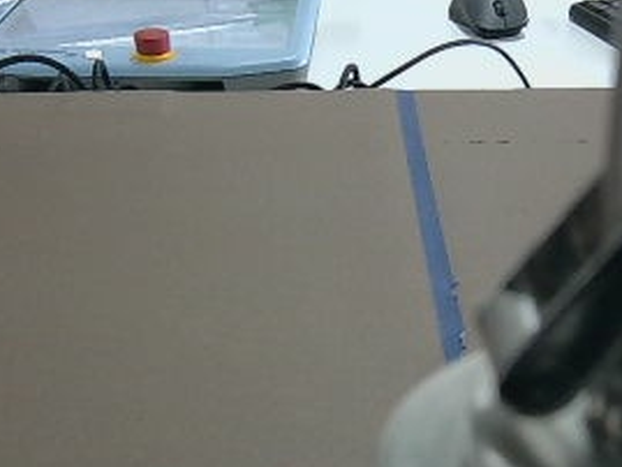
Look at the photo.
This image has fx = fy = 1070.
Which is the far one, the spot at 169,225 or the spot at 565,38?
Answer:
The spot at 565,38.
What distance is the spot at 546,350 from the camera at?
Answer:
Around 16.9 cm.
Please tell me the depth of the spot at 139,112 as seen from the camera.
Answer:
Around 61.1 cm.
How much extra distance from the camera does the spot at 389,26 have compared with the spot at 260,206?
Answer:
Around 56.5 cm.
